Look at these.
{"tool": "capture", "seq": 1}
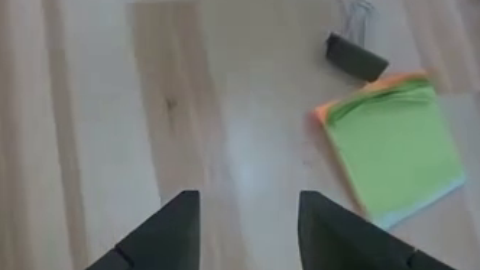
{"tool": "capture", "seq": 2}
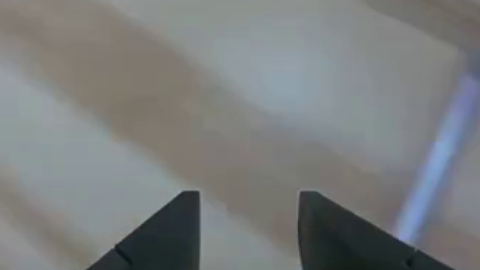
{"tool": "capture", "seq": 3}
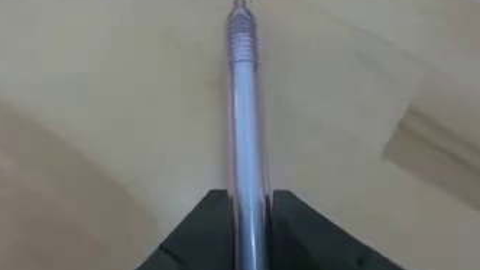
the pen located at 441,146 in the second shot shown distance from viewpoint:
0.16m
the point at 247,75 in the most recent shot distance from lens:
0.14m
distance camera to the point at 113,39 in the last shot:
0.15m
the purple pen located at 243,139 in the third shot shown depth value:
0.13m
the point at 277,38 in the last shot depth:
0.16m
